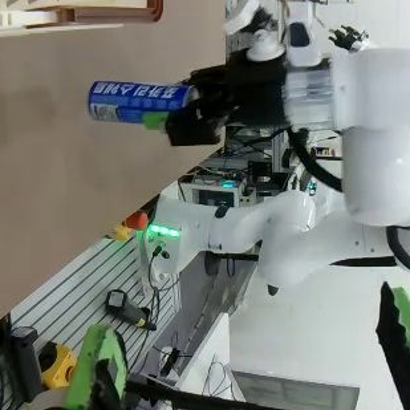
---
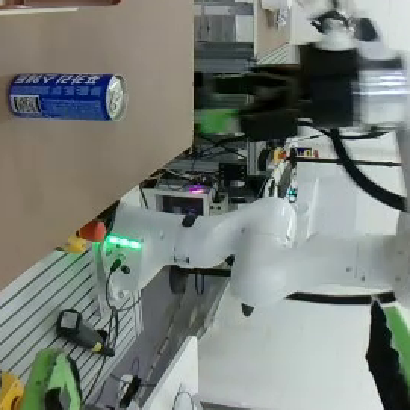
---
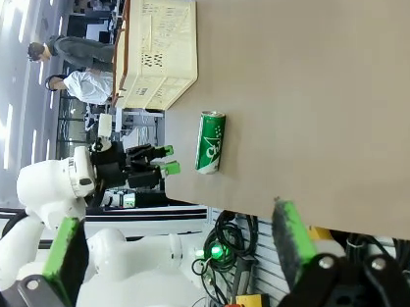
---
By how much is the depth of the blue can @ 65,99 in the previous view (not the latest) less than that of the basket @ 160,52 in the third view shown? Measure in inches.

14.1 in

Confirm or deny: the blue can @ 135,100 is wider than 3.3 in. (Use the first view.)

No

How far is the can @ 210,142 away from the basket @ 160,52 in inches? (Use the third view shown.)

Approx. 12.2 in

